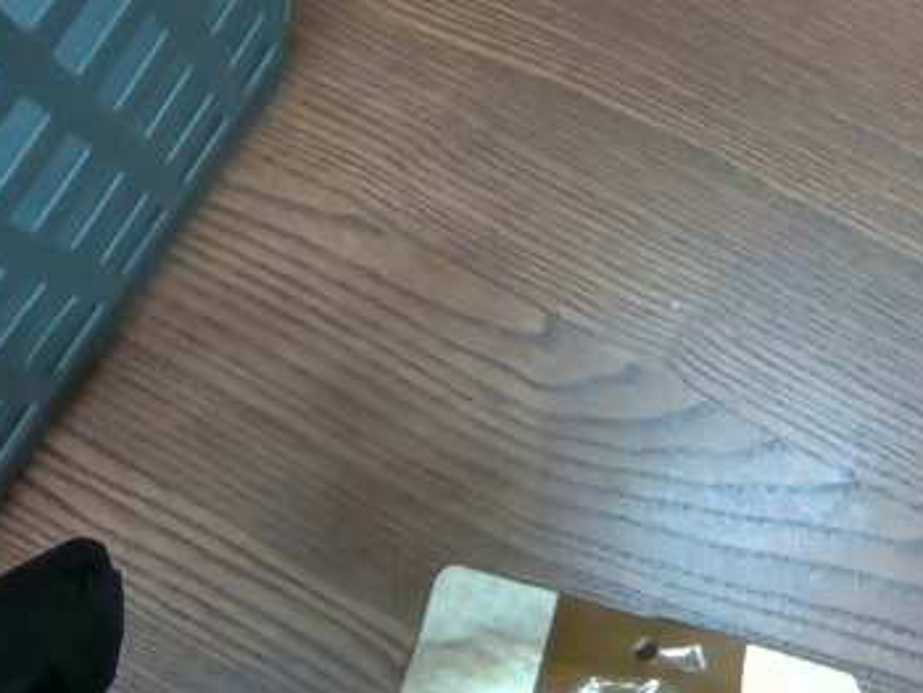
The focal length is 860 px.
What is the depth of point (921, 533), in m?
0.320
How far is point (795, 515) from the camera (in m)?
0.319
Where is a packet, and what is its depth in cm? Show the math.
Position in the image: (552, 678)
Endpoints: (412, 662), (810, 662)
Size in the image = 810 - 412 = 398 px
Actual size ≈ 14.1 cm
Depth = focal length · actual size / size in the image = 860 · 14.1 / 398 = 30.5 cm
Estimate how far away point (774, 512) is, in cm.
31.8
